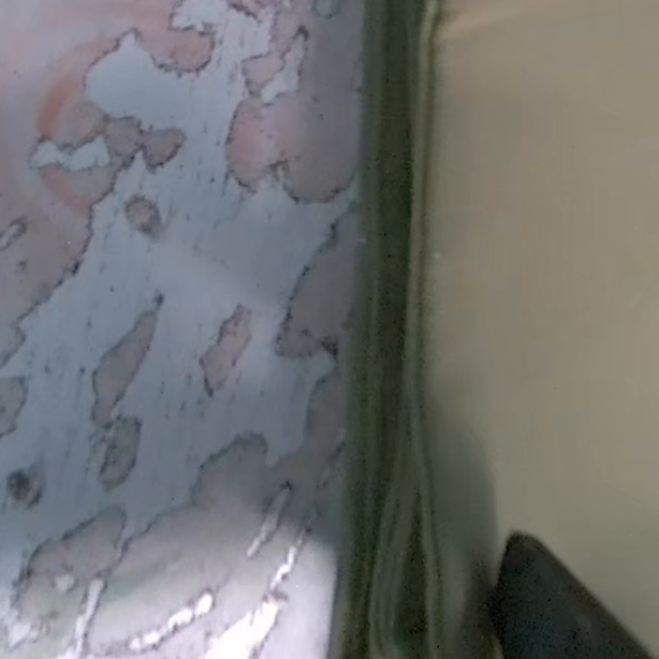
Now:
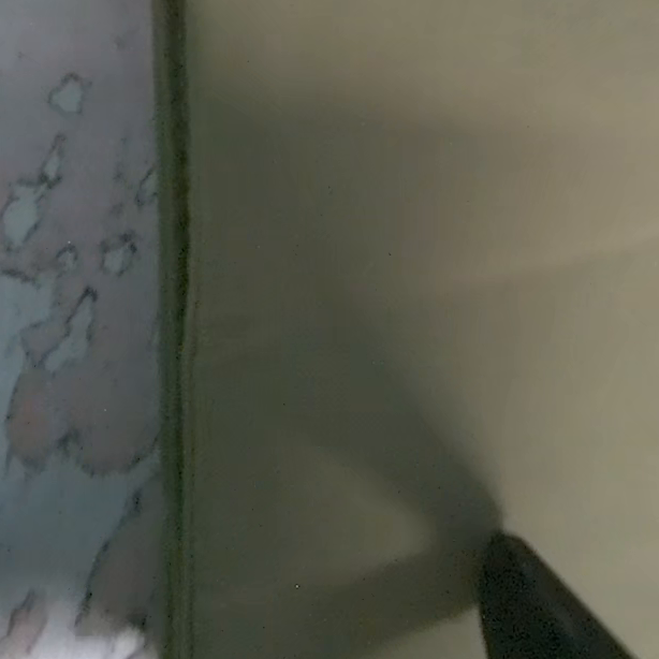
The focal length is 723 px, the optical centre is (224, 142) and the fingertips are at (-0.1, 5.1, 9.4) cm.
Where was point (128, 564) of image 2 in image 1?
[323, 290]
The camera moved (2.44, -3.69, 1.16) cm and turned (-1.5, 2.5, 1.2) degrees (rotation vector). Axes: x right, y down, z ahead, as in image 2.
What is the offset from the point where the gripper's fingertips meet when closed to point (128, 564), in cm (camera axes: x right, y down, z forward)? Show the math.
Same point in image 1: (323, 290)
Lens distortion: small
Corrected for the turn = (323, 290) rotated by (1.5, -2.5, -1.2) degrees = (293, 268)
Parallax in y = 268 - 564 = -296 px
Pixels from centre = 268 - 142 = 126 px
Depth = (focal length × move down - pixels from centre × move ahead) / parallax = (723 × (-3.69) - 126 × 1.16) / (-296) = (-2667.87 - 146.16) / (-296) = -2814.03 / (-296) = 9.5 cm
Right of the camera ≈ -1.3 cm
Down from the camera ≈ 5.2 cm
From the fingertips = (right, down, depth) - fingertips = (-1.3, 5.2, 9.5) - (-0.1, 5.1, 9.4) = (-1.2, 0.1, 0.1) cm
Would the fingertips close on that exact spot? yes
